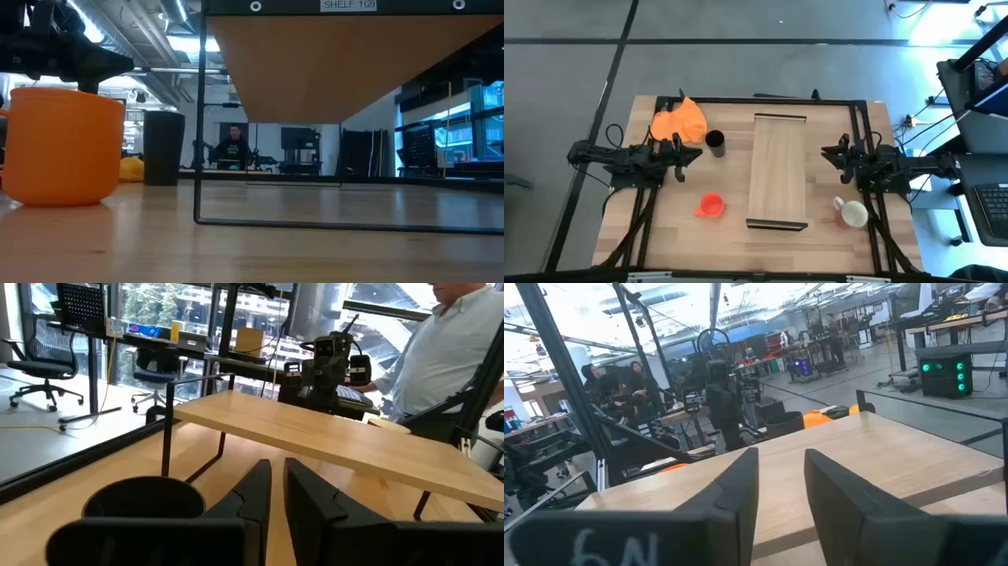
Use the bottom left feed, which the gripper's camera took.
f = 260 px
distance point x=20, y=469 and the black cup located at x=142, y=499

~203.9 cm

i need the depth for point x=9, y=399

~255.6 cm

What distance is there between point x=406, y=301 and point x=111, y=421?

~358.0 cm

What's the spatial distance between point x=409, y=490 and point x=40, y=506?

~67.9 cm

